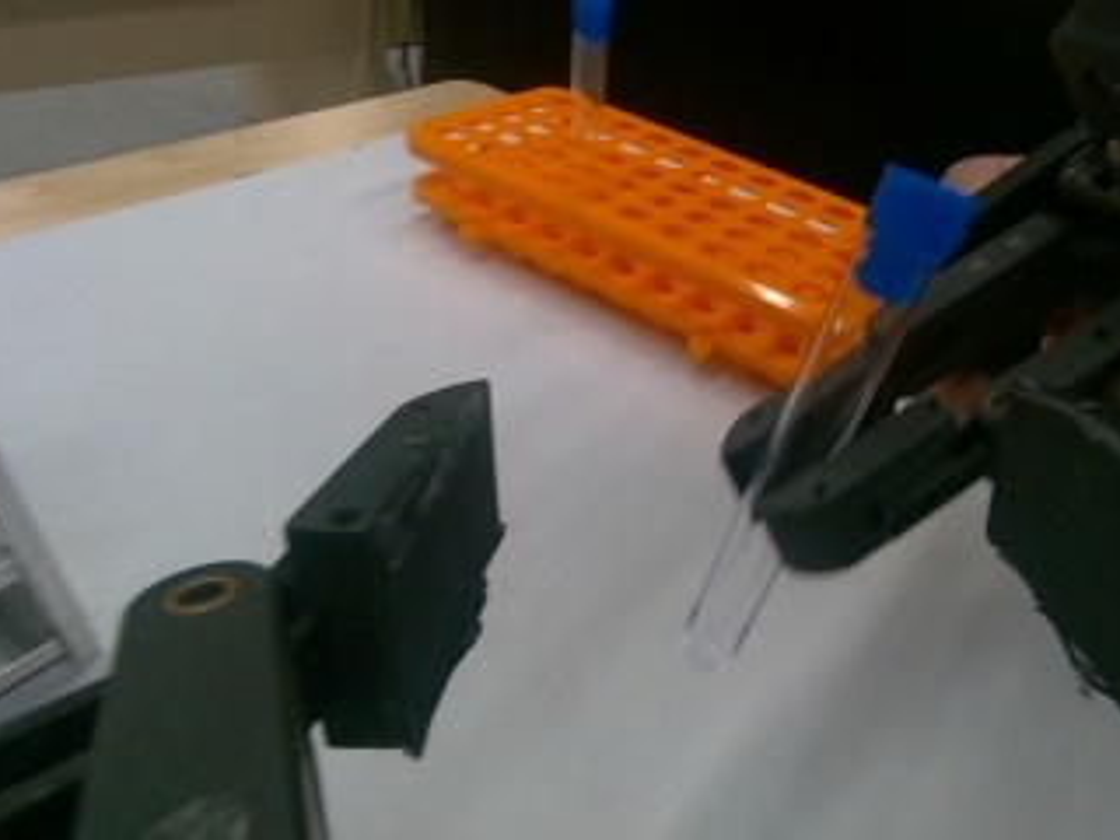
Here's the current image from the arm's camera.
The real-world distance between the blue cap at (918, 215) and the orange rack at (638, 215) is approximately 10 inches.
The estimated depth of the blue cap at (918, 215) from the camera is 5 inches.
